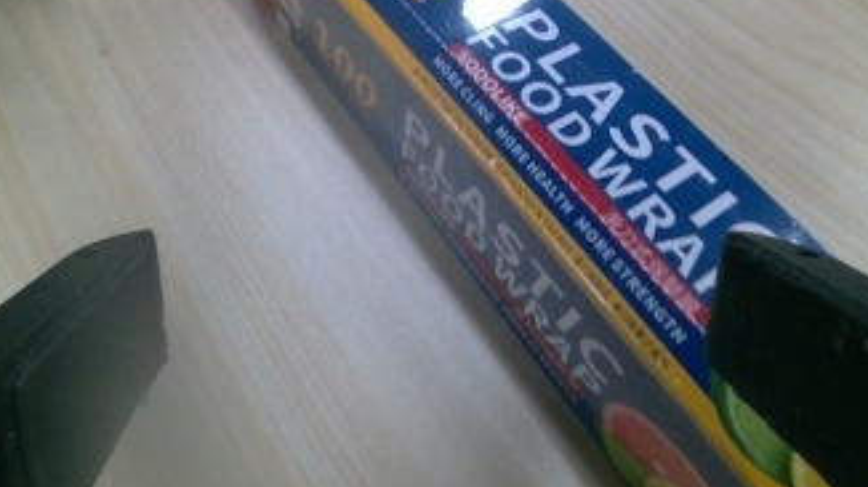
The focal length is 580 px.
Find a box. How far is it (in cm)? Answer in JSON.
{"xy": [581, 195], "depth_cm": 12.7}
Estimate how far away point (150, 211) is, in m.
0.188
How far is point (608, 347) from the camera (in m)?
0.125
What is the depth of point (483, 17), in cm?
15.1
